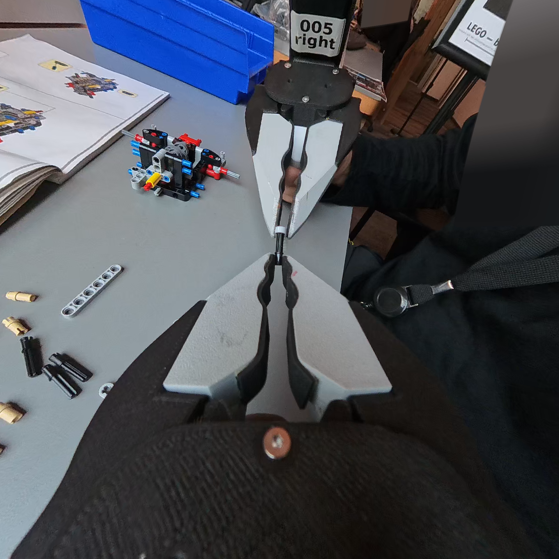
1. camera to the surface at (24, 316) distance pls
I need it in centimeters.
Around 14 cm
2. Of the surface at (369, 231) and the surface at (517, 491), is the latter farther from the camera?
No
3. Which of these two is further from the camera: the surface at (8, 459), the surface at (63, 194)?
The surface at (63, 194)
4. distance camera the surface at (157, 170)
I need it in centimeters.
Around 22 cm
